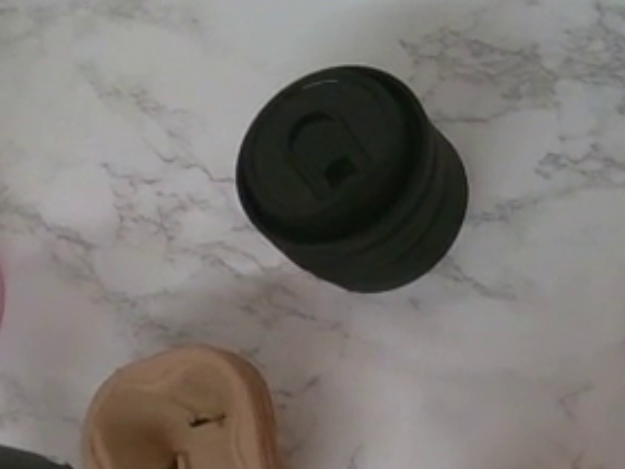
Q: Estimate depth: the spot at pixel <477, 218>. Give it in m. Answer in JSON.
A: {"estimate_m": 0.429}
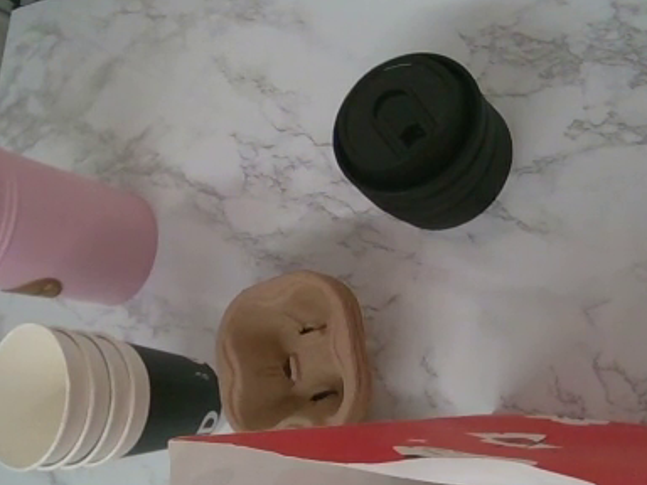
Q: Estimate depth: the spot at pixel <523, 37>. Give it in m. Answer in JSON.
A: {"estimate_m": 0.429}
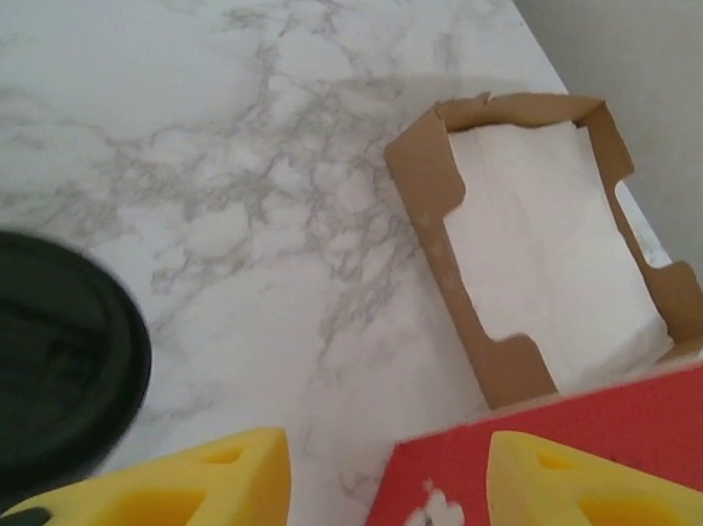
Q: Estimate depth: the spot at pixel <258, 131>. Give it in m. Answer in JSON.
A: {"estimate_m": 0.330}
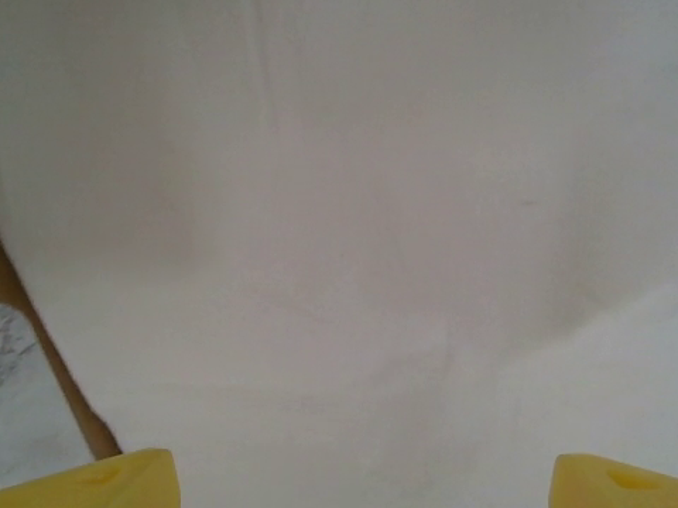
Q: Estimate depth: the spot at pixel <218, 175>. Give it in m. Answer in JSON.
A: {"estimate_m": 0.105}
